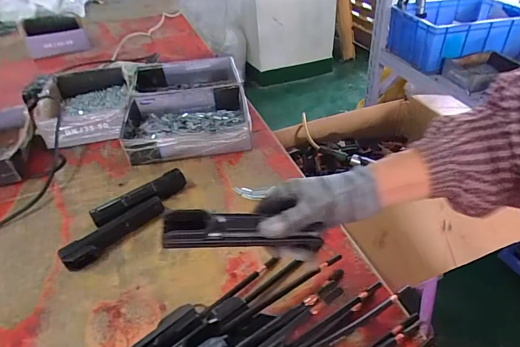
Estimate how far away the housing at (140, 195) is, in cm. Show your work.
Opposite edges: (93, 222), (184, 176)
True size ≈ 17.2 cm
Apparent size = √((184 - 93)² + (222 - 176)²) = 102 px
Focal length ≈ 360 px
Distance = focal length × true size / apparent size = 360 × 17.2 / 102 = 60.7 cm
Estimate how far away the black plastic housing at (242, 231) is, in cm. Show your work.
Opposite edges: (162, 229), (319, 233)
True size ≈ 15.2 cm
Apparent size = √((319 - 162)² + (233 - 229)²) = 157 px
Distance = focal length × true size / apparent size = 360 × 15.2 / 157 = 34.9 cm
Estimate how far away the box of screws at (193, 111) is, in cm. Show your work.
Opposite edges: (120, 127), (251, 126)
True size ≈ 30.4 cm
Apparent size = √((251 - 120)² + (127 - 126)²) = 131 px
Distance = focal length × true size / apparent size = 360 × 30.4 / 131 = 83.5 cm
